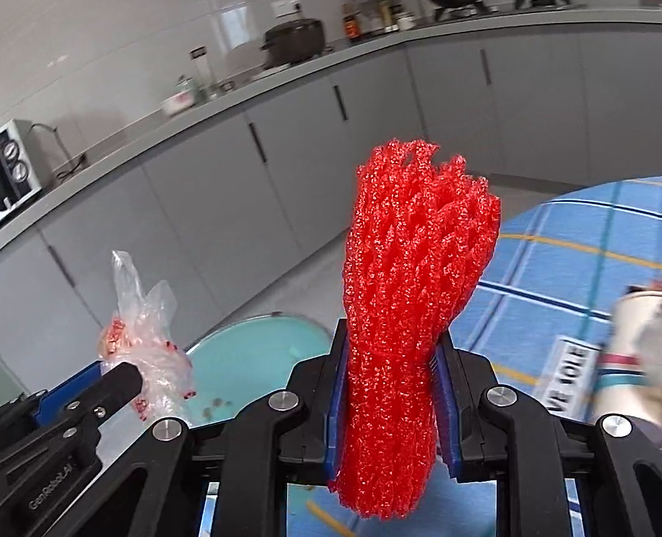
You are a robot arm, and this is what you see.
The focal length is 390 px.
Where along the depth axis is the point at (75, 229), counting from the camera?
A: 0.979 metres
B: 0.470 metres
A

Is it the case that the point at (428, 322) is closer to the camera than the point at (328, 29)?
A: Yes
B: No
A

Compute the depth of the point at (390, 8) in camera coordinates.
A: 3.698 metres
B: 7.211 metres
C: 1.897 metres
C

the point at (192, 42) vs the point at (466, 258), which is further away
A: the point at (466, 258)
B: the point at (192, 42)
B

